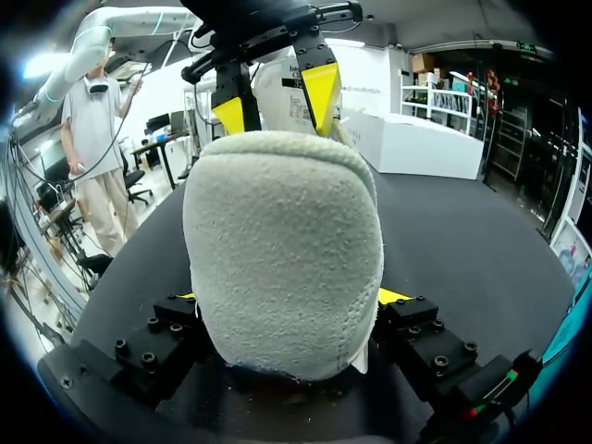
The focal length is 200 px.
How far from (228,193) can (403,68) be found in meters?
5.589

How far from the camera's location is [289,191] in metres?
0.048

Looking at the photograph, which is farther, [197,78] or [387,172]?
[387,172]

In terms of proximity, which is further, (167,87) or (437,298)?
(167,87)

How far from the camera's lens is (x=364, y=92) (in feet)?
11.039

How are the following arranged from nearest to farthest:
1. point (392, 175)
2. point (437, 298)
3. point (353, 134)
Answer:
point (437, 298)
point (392, 175)
point (353, 134)

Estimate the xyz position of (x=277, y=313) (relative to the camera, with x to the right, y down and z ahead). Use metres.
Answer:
(-0.006, 0.027, 0.052)

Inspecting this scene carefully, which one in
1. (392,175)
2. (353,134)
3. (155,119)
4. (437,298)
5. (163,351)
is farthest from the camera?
(155,119)

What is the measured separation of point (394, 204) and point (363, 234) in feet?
0.718

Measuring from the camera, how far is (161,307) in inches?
2.51

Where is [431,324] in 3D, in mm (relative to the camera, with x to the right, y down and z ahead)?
(58, 46, 61)

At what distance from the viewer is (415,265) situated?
15.2 centimetres

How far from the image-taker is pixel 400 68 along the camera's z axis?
3.278 m

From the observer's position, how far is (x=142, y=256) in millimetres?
174

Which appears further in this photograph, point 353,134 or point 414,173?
point 353,134

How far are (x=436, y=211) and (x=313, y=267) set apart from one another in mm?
255

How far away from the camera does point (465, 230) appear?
18.2cm

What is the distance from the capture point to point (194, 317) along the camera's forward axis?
6.7cm

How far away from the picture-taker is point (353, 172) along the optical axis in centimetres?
5.1

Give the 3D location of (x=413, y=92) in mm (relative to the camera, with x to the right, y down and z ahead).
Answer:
(2772, -2992, 3351)

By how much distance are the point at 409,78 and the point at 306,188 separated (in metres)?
5.575

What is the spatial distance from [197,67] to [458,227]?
33.0cm

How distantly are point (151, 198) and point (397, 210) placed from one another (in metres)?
2.866
